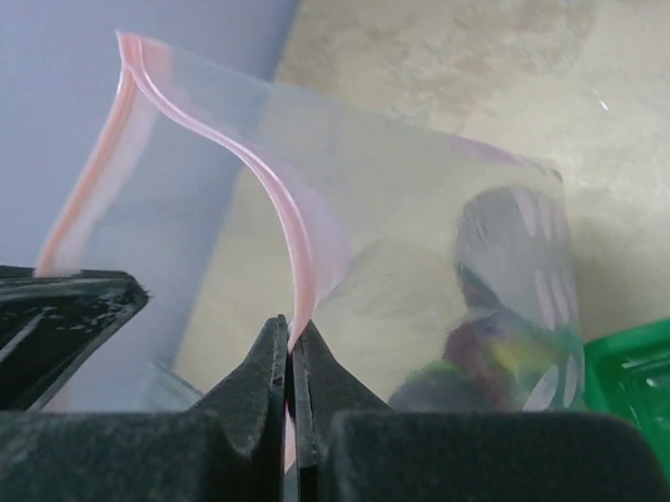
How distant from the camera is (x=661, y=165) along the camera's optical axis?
0.40 metres

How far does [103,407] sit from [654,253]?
2.042ft

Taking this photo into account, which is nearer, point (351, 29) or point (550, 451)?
point (550, 451)

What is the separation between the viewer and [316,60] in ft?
2.21

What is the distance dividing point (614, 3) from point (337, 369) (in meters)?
0.47

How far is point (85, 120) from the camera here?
1.918 ft

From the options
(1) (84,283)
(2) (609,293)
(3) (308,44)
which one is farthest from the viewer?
(3) (308,44)

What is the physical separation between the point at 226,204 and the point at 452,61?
0.34m

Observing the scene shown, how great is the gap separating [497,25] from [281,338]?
486 mm

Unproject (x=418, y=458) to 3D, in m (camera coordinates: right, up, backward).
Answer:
(0.005, -0.013, -0.033)

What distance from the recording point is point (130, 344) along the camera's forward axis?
685mm

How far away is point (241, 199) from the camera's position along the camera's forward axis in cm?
69.8

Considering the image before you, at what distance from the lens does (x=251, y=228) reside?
26.35 inches

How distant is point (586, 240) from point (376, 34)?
13.36 inches

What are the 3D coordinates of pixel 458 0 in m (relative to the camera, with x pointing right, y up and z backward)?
(0.125, 0.255, -0.556)

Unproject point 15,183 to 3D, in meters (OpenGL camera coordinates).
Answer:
(-0.336, 0.071, -0.546)

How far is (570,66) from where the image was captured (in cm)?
46.4

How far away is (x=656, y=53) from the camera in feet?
1.39

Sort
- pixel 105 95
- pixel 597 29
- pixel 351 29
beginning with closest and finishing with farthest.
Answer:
1. pixel 597 29
2. pixel 105 95
3. pixel 351 29

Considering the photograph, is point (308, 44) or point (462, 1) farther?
point (308, 44)

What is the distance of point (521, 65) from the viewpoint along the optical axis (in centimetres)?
49.2

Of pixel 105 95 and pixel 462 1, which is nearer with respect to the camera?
pixel 462 1

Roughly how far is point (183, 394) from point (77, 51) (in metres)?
0.42
